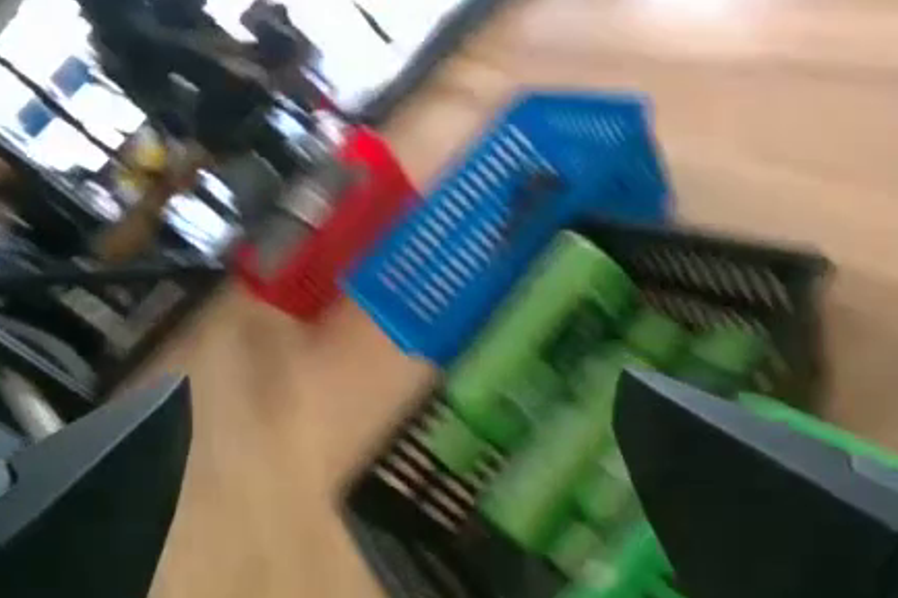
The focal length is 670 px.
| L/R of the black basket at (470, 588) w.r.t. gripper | right |
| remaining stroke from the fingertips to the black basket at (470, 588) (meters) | 0.10 |
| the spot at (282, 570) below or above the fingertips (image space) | below |
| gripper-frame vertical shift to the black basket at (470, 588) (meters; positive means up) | -0.13 |
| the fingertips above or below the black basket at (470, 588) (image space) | above |
